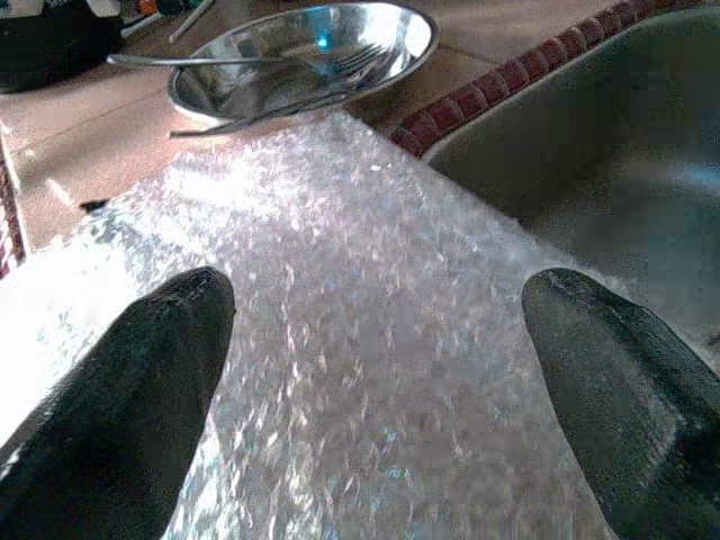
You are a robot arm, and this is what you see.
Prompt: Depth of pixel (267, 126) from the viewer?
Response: 8.9 inches

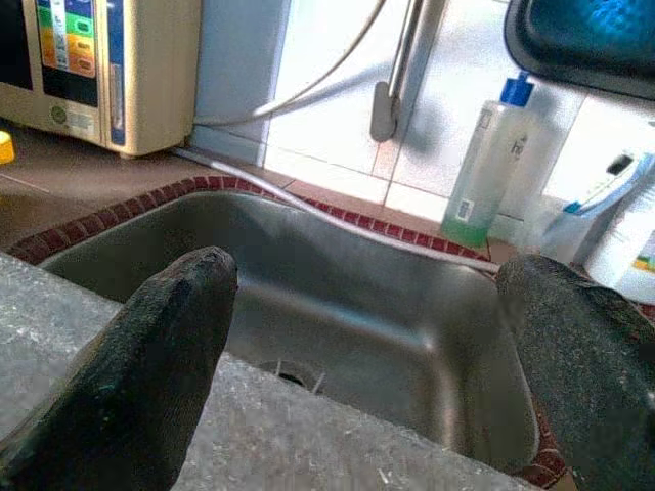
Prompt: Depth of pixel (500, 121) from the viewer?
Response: 18.4 inches

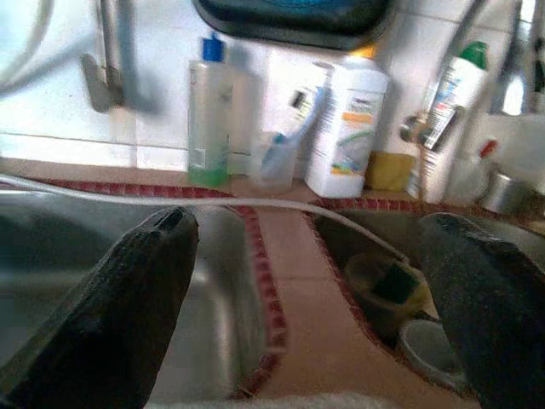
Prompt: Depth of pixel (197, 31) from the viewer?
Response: 18.9 inches

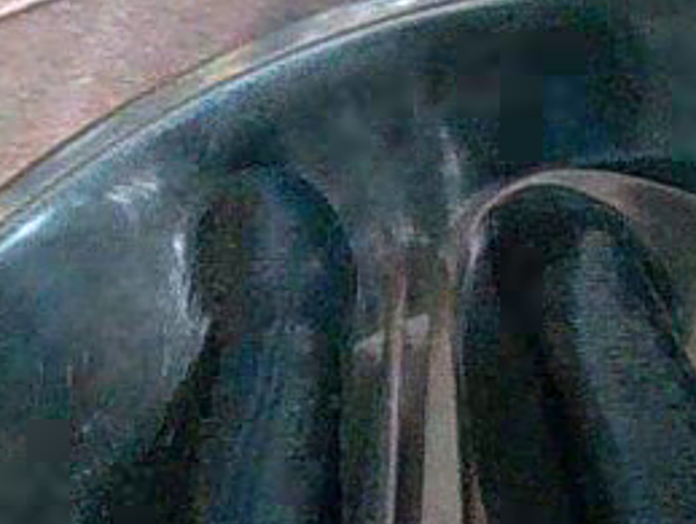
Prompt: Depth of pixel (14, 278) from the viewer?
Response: 4.7 inches

